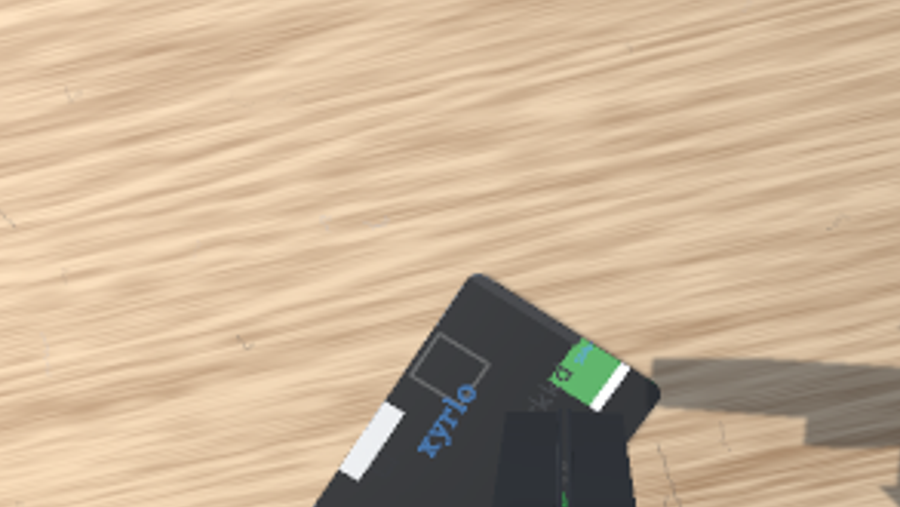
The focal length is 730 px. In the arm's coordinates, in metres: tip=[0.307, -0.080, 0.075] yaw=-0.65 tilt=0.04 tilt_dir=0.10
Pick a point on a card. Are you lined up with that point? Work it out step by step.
Card: at (453, 434)
Spot straight below the gripper: (561, 377)
Error right in the image ≈ -0.026 m
Error up in the image ≈ -0.014 m
Image right, in the arm's axes = (cos(yaw), sin(yaw)) = (cos(-0.65), sin(-0.65)) = (0.796, -0.605)
Image up, in the arm's axes = (-sin(yaw), cos(yaw)) = (0.605, 0.796)
Move = error right * image right + error up * image up = -0.026 * (0.796, -0.605) + (-0.014) * (0.605, 0.796) = (-0.029, 0.005) m
New position = tip + move = (0.307, -0.080) + (-0.029, 0.005) = (0.278, -0.075) m
Distance to move = sqrt((-0.029)^2 + 0.005^2) = 0.029 m
Lined up (within 0.02 m)? 0.029 >= 0.02, so no
